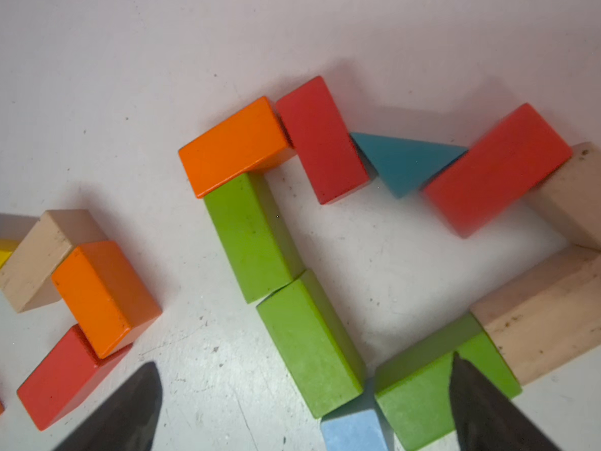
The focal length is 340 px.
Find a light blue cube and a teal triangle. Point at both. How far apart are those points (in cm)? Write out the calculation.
Light blue cube: pixel (357, 448), depth ≈ 17.2 cm
Teal triangle: pixel (404, 161), depth ≈ 17.3 cm
Gap across the image ≈ 13.7 cm
Depth gap = 17.3 − 17.2 = 0.1 cm
Straight-line distance = √(gap across the image² + depth gap²) = √(13.7² + 0.1²) = 13.7 cm
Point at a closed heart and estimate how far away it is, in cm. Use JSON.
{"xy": [254, 235], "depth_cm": 18.7}
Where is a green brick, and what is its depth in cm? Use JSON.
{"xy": [422, 388], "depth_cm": 16.6}
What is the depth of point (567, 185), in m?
0.158
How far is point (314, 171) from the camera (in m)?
0.182
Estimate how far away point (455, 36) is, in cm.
19.9
